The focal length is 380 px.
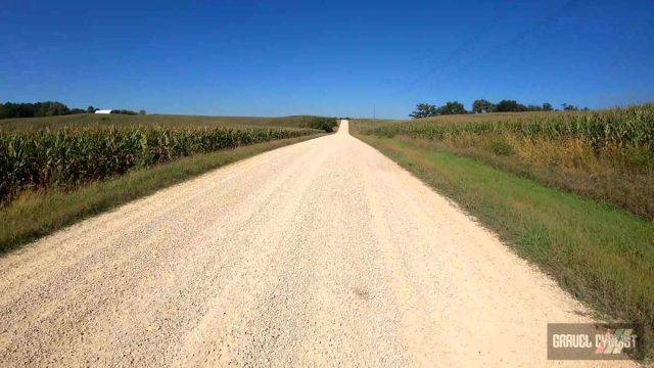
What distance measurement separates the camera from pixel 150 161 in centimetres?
1551

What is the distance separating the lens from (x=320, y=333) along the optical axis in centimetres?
332

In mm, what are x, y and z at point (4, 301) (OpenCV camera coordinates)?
(-3234, 1174, 3820)

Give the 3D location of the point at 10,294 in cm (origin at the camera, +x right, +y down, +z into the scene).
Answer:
(-326, 114, 393)

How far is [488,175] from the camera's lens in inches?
513

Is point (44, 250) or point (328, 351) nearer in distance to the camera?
point (328, 351)

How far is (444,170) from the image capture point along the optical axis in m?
14.0

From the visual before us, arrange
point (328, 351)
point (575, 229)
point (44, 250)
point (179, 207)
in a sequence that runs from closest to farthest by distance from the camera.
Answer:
point (328, 351)
point (44, 250)
point (575, 229)
point (179, 207)

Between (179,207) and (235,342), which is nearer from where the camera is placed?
(235,342)

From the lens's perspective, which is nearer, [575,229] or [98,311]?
[98,311]

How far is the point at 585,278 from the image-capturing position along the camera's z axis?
173 inches

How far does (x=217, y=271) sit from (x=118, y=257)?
57.9 inches

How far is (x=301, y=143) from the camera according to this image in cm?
3828

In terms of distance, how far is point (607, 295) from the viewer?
13.0ft

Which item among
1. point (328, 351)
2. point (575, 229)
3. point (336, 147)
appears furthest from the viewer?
point (336, 147)

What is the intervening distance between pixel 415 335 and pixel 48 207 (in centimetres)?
729

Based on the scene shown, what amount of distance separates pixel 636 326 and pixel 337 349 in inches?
106

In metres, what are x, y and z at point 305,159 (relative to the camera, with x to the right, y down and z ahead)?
(-1.08, -1.18, 18.72)

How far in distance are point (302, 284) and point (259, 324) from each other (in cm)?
93

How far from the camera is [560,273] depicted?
4.60 metres

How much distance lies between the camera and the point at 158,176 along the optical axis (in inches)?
453

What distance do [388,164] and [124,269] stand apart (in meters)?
14.1

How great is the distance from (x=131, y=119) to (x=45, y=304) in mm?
75411
